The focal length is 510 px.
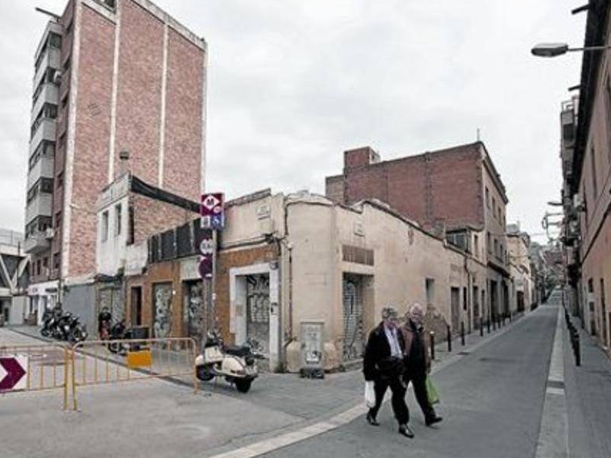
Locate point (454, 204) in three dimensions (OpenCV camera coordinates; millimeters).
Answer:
(9010, -1528, 31956)

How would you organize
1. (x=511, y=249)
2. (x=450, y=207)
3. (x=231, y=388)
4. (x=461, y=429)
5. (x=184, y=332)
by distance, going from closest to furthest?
(x=461, y=429), (x=231, y=388), (x=184, y=332), (x=450, y=207), (x=511, y=249)

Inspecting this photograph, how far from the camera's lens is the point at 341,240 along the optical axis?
12.5m

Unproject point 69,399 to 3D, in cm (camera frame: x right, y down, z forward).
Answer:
(-415, 299, 860)

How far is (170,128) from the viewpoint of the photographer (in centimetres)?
4206

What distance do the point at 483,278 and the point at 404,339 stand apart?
26676 mm

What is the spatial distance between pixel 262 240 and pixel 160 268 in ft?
19.4

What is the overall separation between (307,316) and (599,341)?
13.1 m

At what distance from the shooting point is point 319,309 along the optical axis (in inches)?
465

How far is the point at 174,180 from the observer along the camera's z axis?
41.8m

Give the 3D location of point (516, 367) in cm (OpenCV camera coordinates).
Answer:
(533, 352, 1344)

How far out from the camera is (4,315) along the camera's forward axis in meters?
57.1

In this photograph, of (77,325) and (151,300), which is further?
(77,325)

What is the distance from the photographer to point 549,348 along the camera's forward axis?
18276 millimetres

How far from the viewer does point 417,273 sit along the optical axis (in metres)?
17.9

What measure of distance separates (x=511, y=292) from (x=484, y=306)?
1782 centimetres

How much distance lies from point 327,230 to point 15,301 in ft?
149

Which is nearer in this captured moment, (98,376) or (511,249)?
(98,376)

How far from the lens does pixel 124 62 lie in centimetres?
3908

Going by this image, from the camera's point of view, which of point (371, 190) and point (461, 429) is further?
point (371, 190)

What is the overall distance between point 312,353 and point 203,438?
5317 mm

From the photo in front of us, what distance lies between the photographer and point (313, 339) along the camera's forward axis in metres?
11.5

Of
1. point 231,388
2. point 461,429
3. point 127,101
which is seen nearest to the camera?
point 461,429
